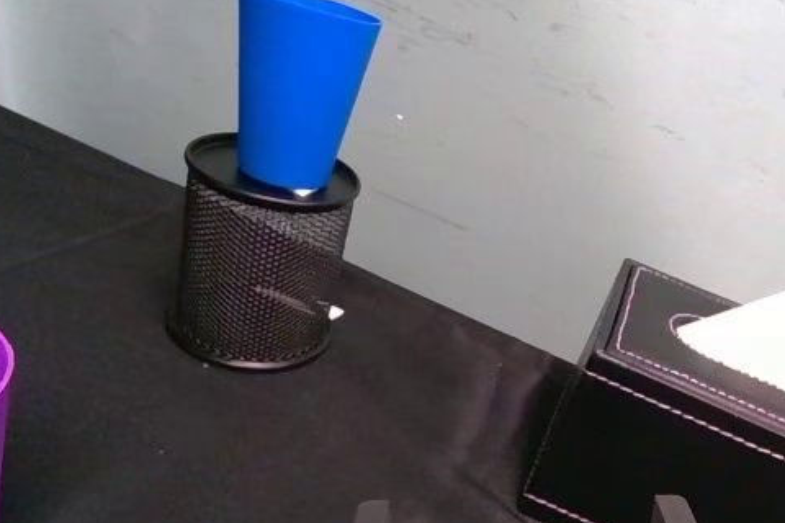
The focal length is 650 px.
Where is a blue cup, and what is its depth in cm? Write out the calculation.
Pixel: (306, 44)
Opposite edges: (240, 72), (351, 109)
Size in pixels = sqrt((351 - 240)^2 + (109 - 72)^2) = 117 px
Real size: about 5.0 cm
Distance = focal length * real size / size in pixels = 650 * 5.0 / 117 = 27.8 cm
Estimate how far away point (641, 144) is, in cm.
61.7
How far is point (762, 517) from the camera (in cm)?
26.9
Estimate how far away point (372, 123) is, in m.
0.71
